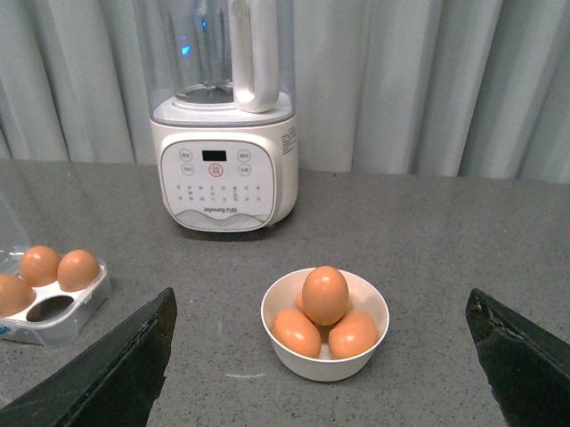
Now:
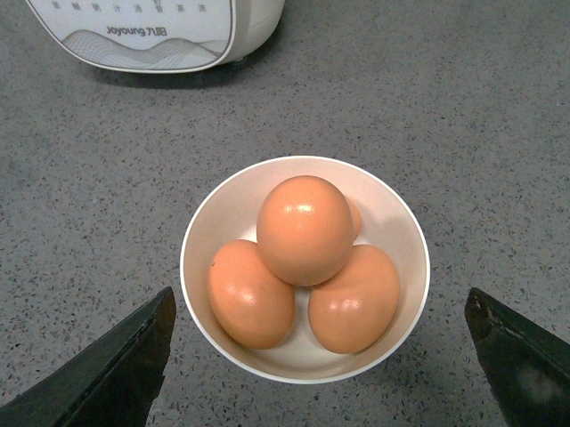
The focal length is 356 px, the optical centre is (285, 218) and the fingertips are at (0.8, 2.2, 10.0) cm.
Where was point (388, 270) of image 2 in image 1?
[368, 318]
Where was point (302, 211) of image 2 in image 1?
[325, 280]
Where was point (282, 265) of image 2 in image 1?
[315, 312]
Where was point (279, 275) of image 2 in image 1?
[313, 319]
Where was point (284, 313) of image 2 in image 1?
[315, 339]
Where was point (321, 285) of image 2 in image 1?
[334, 325]
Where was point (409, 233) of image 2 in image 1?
[378, 302]
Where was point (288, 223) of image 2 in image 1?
[318, 287]
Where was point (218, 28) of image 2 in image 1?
[265, 208]
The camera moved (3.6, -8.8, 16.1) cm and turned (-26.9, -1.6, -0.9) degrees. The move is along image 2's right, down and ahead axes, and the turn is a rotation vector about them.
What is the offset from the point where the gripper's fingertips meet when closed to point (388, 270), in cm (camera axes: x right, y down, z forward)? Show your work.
In image 1: (368, 318)
Lens distortion: small
Without the rotation = (368, 318) rotated by (26.9, 1.6, 0.9) degrees = (377, 149)
Disparity in y = 149 - 270 = -121 px
Pixels from centre = 149 - 218 = -69 px
Depth = (focal length * move down - pixels from centre * move ahead) / disparity = (356 * (-8.8) - (-69) * 16.1) / (-121) = (-3132.8 - (-1110.9)) / (-121) = -2021.9 / (-121) = 16.7 cm
Right of the camera = (x - centre x) * depth / focal length = (388 - 285) * 16.7 / 356 = 4.8 cm
Down from the camera = (y - centre y) * depth / focal length = (270 - 218) * 16.7 / 356 = 2.4 cm
From the fingertips = (right, down, depth) - fingertips = (4.8, 2.4, 16.7) - (0.8, 2.2, 10.0) = (4.0, 0.2, 6.7) cm
Between the fingers? no
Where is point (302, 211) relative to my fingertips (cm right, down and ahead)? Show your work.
In image 1: (325, 280)
Lens distortion: small
Without the rotation = (325, 280) rotated by (26.9, 1.6, 0.9) degrees = (337, 110)
Disparity in y = 110 - 211 = -101 px
Pixels from centre = 110 - 218 = -108 px
Depth = (focal length * move down - pixels from centre * move ahead) / disparity = (356 * (-8.8) - (-108) * 16.1) / (-101) = (-3132.8 - (-1738.8)) / (-101) = -1394 / (-101) = 13.8 cm
Right of the camera = (x - centre x) * depth / focal length = (302 - 285) * 13.8 / 356 = 0.7 cm
Down from the camera = (y - centre y) * depth / focal length = (211 - 218) * 13.8 / 356 = -0.3 cm
From the fingertips = (right, down, depth) - fingertips = (0.7, -0.3, 13.8) - (0.8, 2.2, 10.0) = (-0.1, -2.5, 3.8) cm
Between the fingers? no
